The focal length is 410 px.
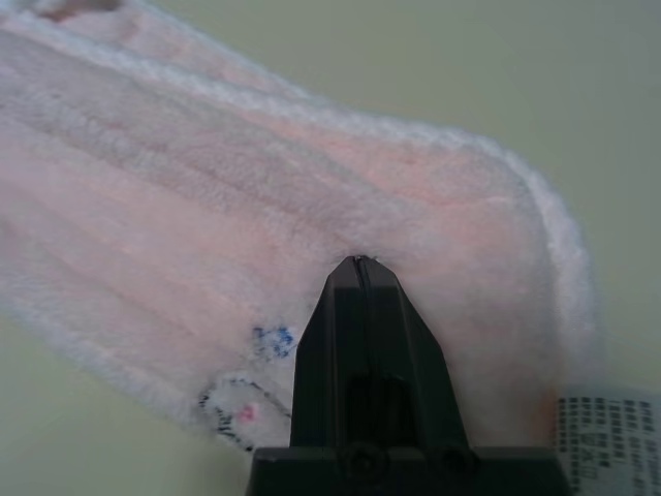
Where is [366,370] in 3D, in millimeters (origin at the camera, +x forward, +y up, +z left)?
(110, -33, -11)

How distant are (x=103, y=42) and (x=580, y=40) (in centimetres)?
21.9

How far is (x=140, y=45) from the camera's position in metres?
0.202

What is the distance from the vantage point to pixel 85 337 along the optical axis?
18.4cm

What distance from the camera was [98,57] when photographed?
0.661 feet

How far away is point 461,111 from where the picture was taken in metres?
0.158

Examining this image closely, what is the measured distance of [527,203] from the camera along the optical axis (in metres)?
0.179

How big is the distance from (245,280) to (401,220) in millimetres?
75

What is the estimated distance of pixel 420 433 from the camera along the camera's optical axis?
3.78 inches

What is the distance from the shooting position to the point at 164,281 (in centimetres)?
18.8

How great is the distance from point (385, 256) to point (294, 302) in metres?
0.044

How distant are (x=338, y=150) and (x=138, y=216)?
100 mm

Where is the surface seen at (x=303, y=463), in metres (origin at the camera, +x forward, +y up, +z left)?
(0.078, -0.041, 0.004)

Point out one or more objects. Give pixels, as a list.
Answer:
- white tag [608,429]
- small embroidered motif [247,410]

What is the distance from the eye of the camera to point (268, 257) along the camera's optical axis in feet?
0.607
